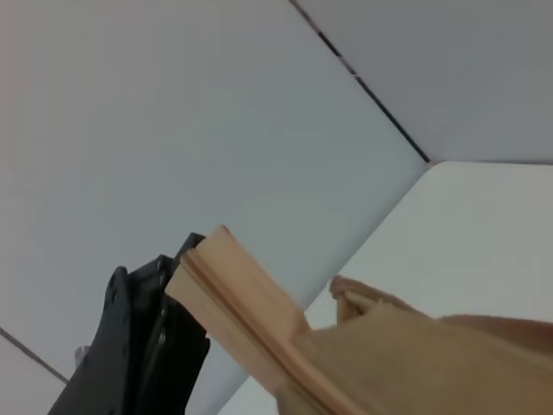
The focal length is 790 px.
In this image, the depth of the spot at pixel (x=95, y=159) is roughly 0.714 m.
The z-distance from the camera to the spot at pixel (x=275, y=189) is 0.777 m.
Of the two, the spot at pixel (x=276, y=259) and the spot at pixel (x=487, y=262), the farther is the spot at pixel (x=276, y=259).
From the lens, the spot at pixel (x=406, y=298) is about 0.667 m away.
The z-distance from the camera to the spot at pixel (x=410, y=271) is 0.696 m.
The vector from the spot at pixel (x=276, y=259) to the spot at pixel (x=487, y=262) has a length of 0.233 m.
